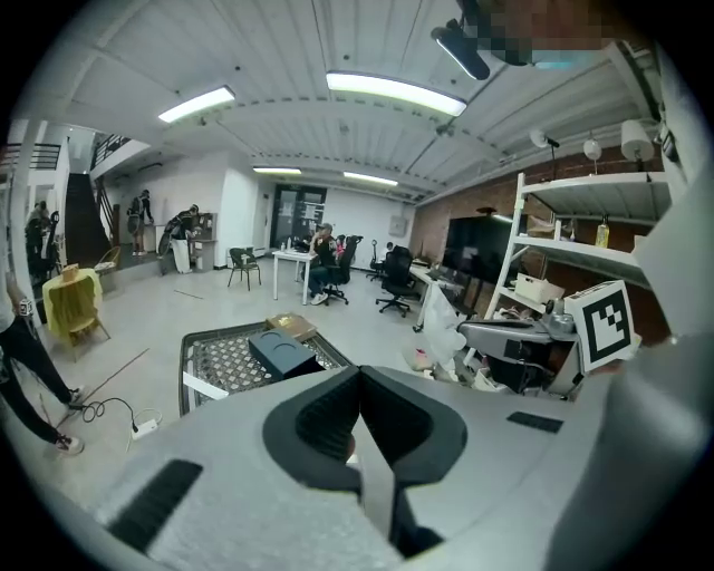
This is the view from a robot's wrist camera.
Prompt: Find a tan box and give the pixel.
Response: (290, 325)

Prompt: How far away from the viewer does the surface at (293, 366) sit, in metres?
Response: 0.51

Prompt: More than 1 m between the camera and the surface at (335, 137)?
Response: Yes.

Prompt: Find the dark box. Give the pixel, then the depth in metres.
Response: (283, 354), 0.55 m

